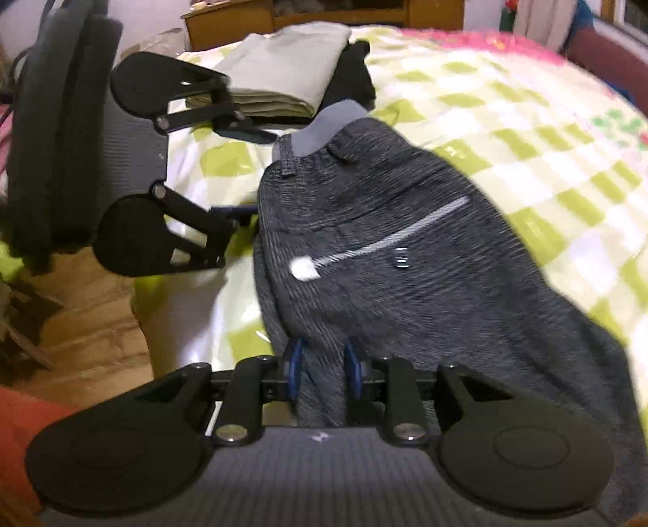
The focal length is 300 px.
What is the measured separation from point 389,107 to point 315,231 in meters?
0.227

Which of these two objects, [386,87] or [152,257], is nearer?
[152,257]

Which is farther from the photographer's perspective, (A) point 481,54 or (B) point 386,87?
(A) point 481,54

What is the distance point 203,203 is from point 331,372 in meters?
0.185

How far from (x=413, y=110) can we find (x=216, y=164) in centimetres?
23.7

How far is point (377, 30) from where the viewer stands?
0.658 metres

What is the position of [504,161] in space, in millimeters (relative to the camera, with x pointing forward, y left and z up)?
(258, -186, 116)

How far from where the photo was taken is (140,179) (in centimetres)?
15.4

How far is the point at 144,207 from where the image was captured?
16.0 centimetres

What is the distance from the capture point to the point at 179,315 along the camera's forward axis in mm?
184

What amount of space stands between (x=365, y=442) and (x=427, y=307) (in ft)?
0.427

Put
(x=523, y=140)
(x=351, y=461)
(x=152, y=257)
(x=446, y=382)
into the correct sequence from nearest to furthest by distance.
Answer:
(x=351, y=461), (x=446, y=382), (x=152, y=257), (x=523, y=140)

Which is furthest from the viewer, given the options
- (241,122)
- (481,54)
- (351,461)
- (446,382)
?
(481,54)

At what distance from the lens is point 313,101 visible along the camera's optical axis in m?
0.313

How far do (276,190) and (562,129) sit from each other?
457mm

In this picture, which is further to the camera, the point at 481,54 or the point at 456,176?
the point at 481,54

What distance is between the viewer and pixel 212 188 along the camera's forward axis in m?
0.253

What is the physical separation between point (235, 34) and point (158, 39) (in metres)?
0.637

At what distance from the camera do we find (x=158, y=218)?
0.170 meters

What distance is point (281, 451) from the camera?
5.0cm

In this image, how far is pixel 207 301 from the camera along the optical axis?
0.187 meters

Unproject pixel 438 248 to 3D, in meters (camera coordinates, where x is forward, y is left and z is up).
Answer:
(0.189, -0.075, 0.016)

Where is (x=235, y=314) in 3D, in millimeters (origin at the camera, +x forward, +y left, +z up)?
(180, 55, -26)
